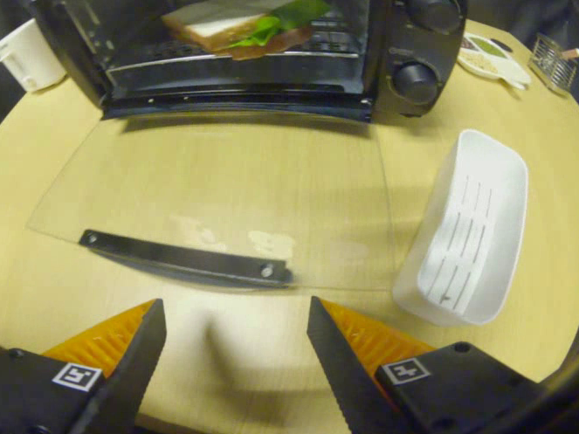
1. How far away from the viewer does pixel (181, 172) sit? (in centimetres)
23.4 cm
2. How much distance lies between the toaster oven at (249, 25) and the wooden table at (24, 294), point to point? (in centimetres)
34.8 cm
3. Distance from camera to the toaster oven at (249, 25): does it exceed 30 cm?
Nope
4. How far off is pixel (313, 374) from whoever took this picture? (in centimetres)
17.8 cm
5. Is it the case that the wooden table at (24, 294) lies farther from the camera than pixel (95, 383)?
Yep
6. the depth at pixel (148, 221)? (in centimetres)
21.7 cm
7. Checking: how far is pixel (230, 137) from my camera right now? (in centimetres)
24.7 cm
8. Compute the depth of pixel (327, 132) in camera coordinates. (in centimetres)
24.9 cm
